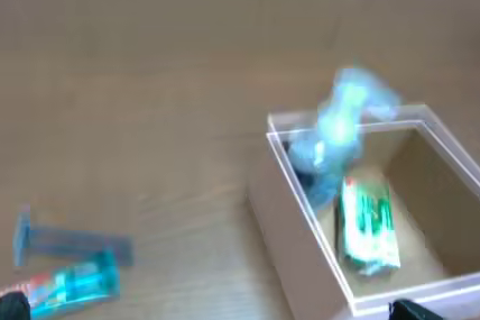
Operator: If this photo were flipped top-to-bottom, would the packet @ 367,222 appear to the right or left of the razor @ 64,245?
Robot: Right
Operator: If the arm reached for the image centre instead of the razor @ 64,245, which way would it need to shift to reach the razor @ 64,245, left or right?
Robot: Left
Operator: A vertical line starts at the photo's centre and slides sideways. To cross the toothpaste @ 70,291 before reaching a side edge, which way should it slide, right or left?
Robot: Left
Operator: Which direction in the camera image, left or right, would you advise sending the gripper so it ends up nearer the packet @ 367,222?
Robot: Right
